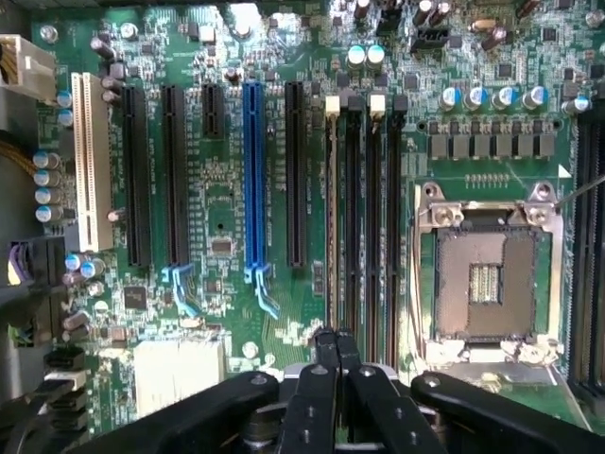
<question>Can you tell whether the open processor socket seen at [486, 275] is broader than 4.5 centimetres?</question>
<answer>yes</answer>
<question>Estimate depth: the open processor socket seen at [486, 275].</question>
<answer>The depth is 18.8 centimetres.</answer>
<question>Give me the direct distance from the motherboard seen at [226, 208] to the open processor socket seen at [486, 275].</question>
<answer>Roughly 13.7 centimetres.</answer>
